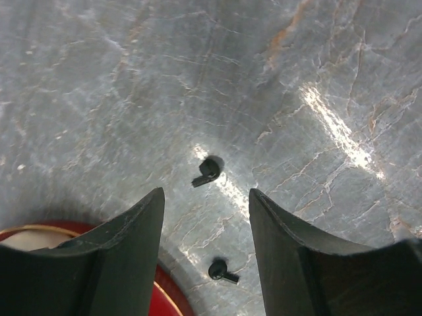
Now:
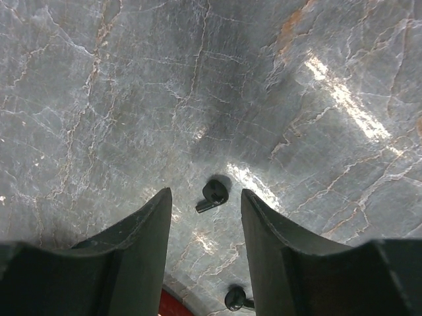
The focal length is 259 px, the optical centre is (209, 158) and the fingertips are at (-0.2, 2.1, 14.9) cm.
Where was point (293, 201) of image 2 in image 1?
[272, 181]
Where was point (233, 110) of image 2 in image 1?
[229, 102]
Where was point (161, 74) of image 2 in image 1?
[176, 68]
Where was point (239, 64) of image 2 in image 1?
[237, 66]
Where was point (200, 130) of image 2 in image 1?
[202, 116]
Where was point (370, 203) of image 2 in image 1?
[333, 186]
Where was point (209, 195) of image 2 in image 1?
[204, 171]
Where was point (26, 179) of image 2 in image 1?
[46, 150]
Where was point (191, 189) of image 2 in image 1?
[189, 167]
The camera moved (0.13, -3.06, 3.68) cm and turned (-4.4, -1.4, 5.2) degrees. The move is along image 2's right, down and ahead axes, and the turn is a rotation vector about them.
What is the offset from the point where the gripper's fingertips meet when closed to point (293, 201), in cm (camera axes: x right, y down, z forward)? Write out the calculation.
Match in image 1: (272, 181)
Lens distortion: small
Without the rotation = (272, 181) rotated by (4.4, 1.4, -5.2) degrees = (279, 155)
Parallax in y = 155 - 201 = -46 px
Pixels from centre = 155 - 158 = -3 px
Depth = (focal length * move down - pixels from centre * move ahead) / parallax = (259 * (-3.06) - (-3) * 3.68) / (-46) = (-792.54 - (-11.04)) / (-46) = -781.5 / (-46) = 17.0 cm
Right of the camera = (x - centre x) * depth / focal length = (293 - 209) * 17.0 / 259 = 5.5 cm
Down from the camera = (y - centre y) * depth / focal length = (201 - 158) * 17.0 / 259 = 2.8 cm
From the fingertips = (right, down, depth) - fingertips = (5.5, 2.8, 17.0) - (-0.2, 2.1, 14.9) = (5.7, 0.7, 2.1) cm
If I closed now, would that point be between the fingertips? no
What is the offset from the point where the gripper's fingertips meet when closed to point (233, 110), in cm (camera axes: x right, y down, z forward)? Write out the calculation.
Match in image 1: (229, 102)
Lens distortion: small
Without the rotation = (229, 102) rotated by (4.4, 1.4, -5.2) degrees = (230, 79)
Parallax in y = 79 - 110 = -31 px
Pixels from centre = 79 - 158 = -79 px
Depth = (focal length * move down - pixels from centre * move ahead) / parallax = (259 * (-3.06) - (-79) * 3.68) / (-31) = (-792.54 - (-290.72)) / (-31) = -501.82 / (-31) = 16.2 cm
Right of the camera = (x - centre x) * depth / focal length = (233 - 209) * 16.2 / 259 = 1.5 cm
Down from the camera = (y - centre y) * depth / focal length = (110 - 158) * 16.2 / 259 = -3.0 cm
From the fingertips = (right, down, depth) - fingertips = (1.5, -3.0, 16.2) - (-0.2, 2.1, 14.9) = (1.7, -5.1, 1.3) cm
If I closed now, would that point be between the fingertips? no
